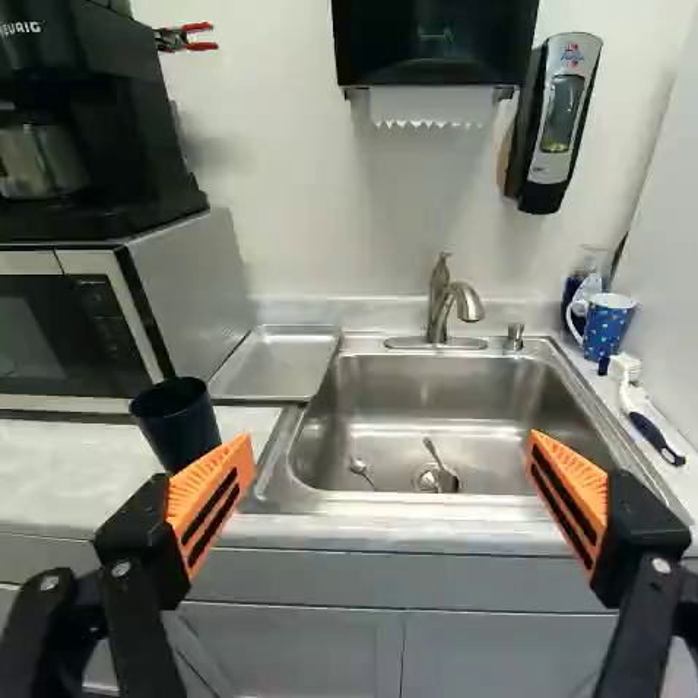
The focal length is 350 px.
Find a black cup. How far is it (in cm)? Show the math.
Pixel: (190, 428)
Endpoints: (148, 439), (209, 403)
Span in the image = √((209 - 148)² + (439 - 403)²) = 71 px
Real span ≈ 8.6 cm
Depth = focal length · real span / span in the image = 350 · 8.6 / 71 = 42.4 cm
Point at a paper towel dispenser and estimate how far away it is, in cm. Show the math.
Pixel: (392, 40)
Endpoints: (335, 45), (530, 45)
Span in the image = 530 - 335 = 195 px
Real span ≈ 29.1 cm
Depth = focal length · real span / span in the image = 350 · 29.1 / 195 = 52.2 cm
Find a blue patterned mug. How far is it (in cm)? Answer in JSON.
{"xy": [609, 311], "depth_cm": 73.2}
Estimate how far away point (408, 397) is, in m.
0.89
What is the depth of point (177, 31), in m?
0.59
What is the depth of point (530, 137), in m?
0.67
